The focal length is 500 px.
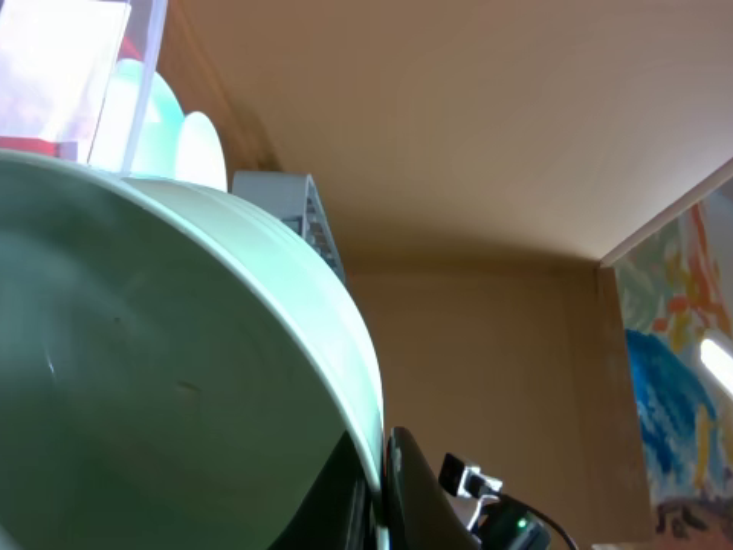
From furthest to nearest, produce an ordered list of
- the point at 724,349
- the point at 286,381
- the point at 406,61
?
the point at 724,349
the point at 406,61
the point at 286,381

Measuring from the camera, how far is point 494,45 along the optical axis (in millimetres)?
544

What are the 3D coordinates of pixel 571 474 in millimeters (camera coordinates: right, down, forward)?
(433, 420, 1025)

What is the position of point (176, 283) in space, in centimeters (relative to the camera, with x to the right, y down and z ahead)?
(-4.7, 0.2, 12.4)

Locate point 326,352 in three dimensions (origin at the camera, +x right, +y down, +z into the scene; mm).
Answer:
(-6, 12, 78)

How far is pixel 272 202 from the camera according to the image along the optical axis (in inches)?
25.53

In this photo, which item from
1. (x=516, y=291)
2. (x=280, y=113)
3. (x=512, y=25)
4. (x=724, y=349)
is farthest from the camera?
(x=724, y=349)

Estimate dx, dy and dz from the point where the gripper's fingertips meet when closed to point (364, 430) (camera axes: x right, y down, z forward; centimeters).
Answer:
(-0.2, -1.0, -1.8)

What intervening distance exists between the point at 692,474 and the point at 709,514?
6.38 inches

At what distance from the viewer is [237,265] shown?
0.07 m

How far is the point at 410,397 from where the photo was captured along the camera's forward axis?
3.626ft

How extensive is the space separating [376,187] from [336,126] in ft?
0.58

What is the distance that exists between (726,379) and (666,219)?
1.50 metres

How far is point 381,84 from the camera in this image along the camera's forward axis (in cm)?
61.4

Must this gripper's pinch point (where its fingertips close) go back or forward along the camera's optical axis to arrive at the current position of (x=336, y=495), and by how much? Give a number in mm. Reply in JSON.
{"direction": "back", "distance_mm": 29}

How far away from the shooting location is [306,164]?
2.604ft

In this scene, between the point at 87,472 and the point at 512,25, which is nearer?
the point at 87,472

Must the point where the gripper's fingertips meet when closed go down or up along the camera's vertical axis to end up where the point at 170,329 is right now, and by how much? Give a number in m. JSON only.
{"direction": "up", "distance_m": 0.020}

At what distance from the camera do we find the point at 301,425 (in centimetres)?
12.6

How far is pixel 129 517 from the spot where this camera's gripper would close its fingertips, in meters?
0.08

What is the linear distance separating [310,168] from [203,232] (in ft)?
2.47

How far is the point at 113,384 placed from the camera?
138 millimetres

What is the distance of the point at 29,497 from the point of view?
0.12 metres

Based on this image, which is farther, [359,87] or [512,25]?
[359,87]

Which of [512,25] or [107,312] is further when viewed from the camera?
[512,25]

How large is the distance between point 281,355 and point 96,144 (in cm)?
15.3

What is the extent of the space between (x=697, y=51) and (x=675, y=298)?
1917 millimetres
